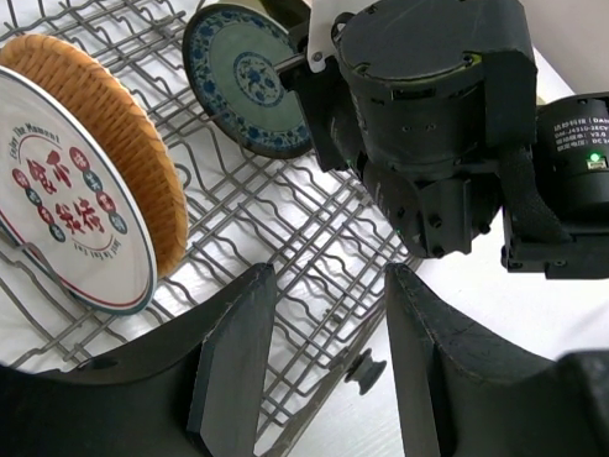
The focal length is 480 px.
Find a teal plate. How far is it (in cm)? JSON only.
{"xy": [232, 47], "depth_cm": 43.1}
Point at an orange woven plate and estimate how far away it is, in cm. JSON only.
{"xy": [75, 80], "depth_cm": 27.0}
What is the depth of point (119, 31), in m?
0.504
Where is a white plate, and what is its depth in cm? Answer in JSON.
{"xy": [42, 174], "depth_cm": 30.8}
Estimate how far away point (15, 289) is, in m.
0.350
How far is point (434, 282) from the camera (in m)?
0.485
